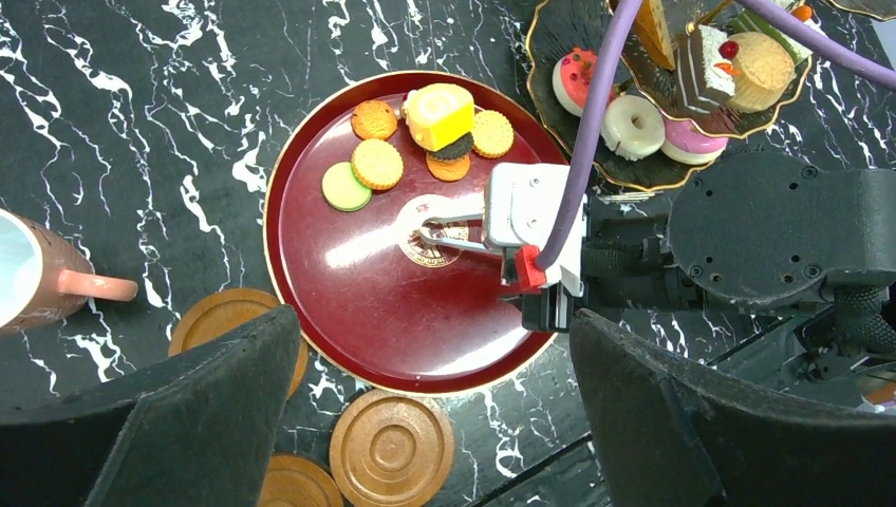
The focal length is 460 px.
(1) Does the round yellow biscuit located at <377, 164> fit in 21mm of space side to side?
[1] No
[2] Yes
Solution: 1
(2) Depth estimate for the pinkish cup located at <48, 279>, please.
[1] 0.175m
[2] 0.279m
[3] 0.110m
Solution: 2
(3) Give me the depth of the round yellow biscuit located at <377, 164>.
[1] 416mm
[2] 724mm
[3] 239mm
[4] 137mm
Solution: 1
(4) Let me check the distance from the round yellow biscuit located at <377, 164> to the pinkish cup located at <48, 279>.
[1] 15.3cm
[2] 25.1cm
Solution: 2
